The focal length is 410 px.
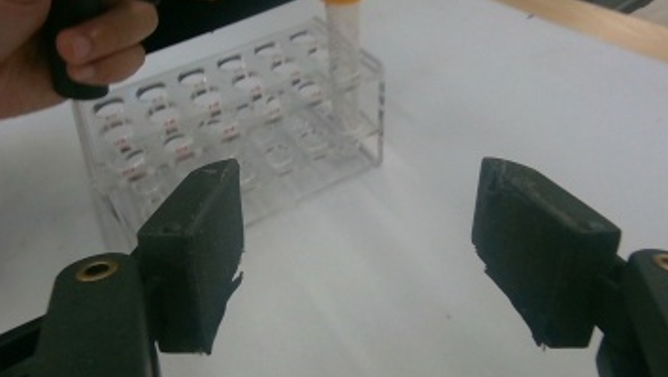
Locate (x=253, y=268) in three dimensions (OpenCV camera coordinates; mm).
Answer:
(-44, 44, 223)

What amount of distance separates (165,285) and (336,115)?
17.2 centimetres

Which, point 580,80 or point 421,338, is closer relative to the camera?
point 421,338

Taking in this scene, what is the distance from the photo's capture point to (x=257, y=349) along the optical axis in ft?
0.630

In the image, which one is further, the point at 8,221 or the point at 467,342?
the point at 8,221

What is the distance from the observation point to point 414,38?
38.1 cm

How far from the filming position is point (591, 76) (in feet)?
1.049

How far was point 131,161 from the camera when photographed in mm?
190

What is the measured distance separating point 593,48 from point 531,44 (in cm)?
4.9

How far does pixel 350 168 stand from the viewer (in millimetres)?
267

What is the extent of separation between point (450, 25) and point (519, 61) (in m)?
0.083

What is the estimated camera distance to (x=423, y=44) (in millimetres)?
373

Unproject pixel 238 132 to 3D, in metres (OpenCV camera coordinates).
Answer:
(-0.047, -0.027, 0.201)

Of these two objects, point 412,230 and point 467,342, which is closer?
point 467,342

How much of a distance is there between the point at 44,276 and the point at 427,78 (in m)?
0.298

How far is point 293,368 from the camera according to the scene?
0.185 metres

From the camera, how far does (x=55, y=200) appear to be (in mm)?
273
